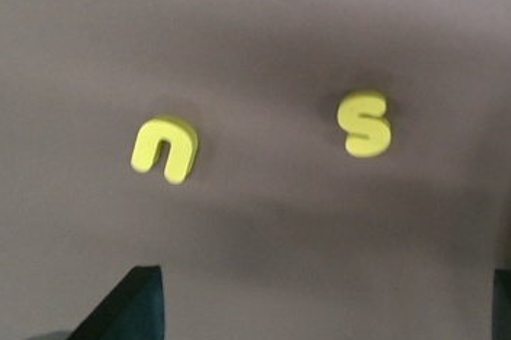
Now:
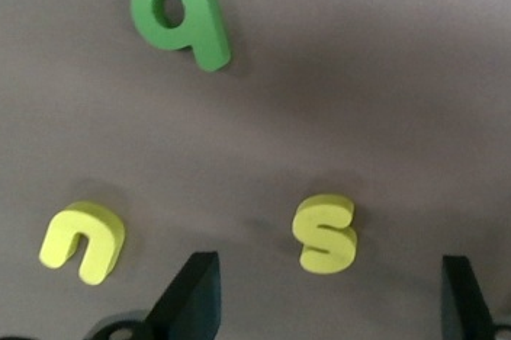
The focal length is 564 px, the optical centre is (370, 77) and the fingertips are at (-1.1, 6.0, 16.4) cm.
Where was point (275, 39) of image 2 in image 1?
out of view
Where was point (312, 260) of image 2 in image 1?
[356, 145]
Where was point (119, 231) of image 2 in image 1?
[194, 137]
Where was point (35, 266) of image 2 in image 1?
[128, 172]
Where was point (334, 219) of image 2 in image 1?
[372, 108]
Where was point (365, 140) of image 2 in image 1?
[391, 42]
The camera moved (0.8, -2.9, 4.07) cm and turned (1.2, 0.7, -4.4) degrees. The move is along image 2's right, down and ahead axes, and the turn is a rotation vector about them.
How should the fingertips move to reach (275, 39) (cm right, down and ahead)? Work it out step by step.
Same point in image 1: out of view, so can't triangulate
Depth by eye ~ 17.8 cm
Right of the camera = (x - centre x) * depth / focal length = (275 - 370) * 17.8 / 564 = -3.0 cm
Down from the camera = (y - centre y) * depth / focal length = (39 - 77) * 17.8 / 564 = -1.2 cm
Offset = (right, down, depth) - fingertips = (-3.0, -1.2, 17.8) - (-1.1, 6.0, 16.4) = (-1.9, -7.2, 1.4) cm
Would the fingertips close on that exact spot? no
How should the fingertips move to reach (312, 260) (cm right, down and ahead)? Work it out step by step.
Same point in image 1: (356, 145)
Lens distortion: small
Without the rotation = (356, 145) rotated by (-1.2, -0.7, 4.4) degrees = (343, 155)
Shift in y = 155 - 260 = -105 px
Pixels from centre = 155 - 77 = 78 px
Depth = (focal length * move down - pixels from centre * move ahead) / shift = (564 * (-2.9) - 78 * 4.07) / (-105) = (-1635.6 - 317.46) / (-105) = -1953.06 / (-105) = 18.6 cm
Right of the camera = (x - centre x) * depth / focal length = (312 - 370) * 18.6 / 564 = -1.9 cm
Down from the camera = (y - centre y) * depth / focal length = (260 - 77) * 18.6 / 564 = 6.0 cm
Offset = (right, down, depth) - fingertips = (-1.9, 6.0, 18.6) - (-1.1, 6.0, 16.4) = (-0.8, 0.0, 2.2) cm
Would the fingertips close on that exact spot? no
